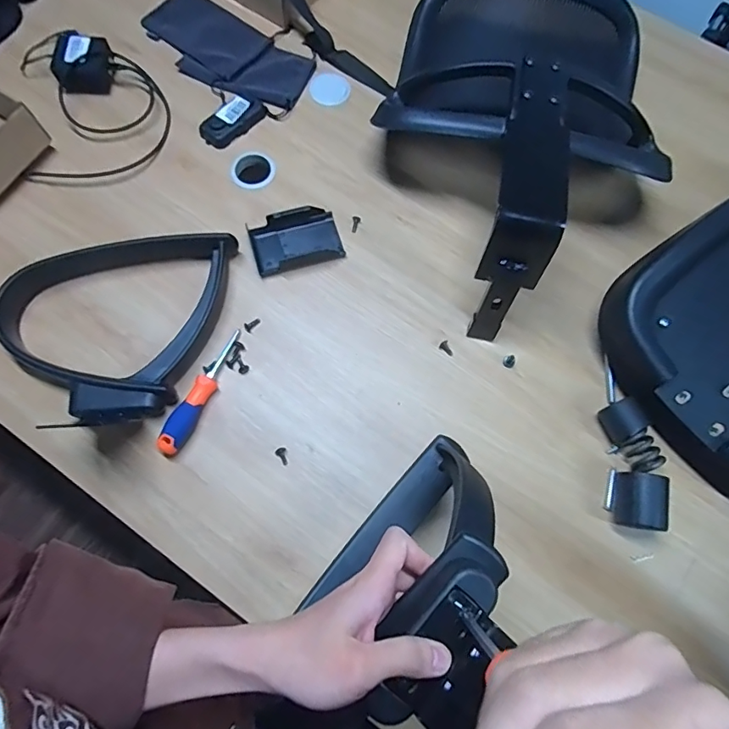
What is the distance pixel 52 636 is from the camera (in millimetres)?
289

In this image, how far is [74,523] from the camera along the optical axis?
137.4cm

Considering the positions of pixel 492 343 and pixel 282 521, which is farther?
pixel 492 343

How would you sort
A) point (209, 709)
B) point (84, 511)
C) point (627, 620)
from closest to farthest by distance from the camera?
point (209, 709) → point (627, 620) → point (84, 511)

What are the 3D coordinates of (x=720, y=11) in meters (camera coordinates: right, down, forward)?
(0.814, -0.807, 1.144)

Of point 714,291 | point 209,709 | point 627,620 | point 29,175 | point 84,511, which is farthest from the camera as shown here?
point 84,511

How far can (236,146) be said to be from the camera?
0.790 meters

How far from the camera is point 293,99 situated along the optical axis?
82.4 cm

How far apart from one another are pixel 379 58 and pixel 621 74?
41.2cm

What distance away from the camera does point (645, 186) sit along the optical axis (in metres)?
0.787

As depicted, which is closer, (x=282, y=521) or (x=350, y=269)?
(x=282, y=521)

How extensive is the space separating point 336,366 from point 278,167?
0.343 m

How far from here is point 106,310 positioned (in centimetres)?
69.4

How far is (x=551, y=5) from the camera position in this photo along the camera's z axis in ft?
2.687

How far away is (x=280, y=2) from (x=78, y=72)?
13.81 inches

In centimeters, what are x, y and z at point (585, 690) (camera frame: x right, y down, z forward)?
(7.3, 10.8, 16.2)

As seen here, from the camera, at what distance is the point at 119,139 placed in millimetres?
786

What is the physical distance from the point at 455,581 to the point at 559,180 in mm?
466

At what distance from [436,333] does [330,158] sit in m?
0.335

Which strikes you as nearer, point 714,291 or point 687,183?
point 714,291

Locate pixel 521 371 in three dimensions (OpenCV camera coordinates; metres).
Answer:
(0.219, 0.010, 0.688)

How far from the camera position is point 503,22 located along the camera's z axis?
0.833 m

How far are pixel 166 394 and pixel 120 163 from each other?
402mm
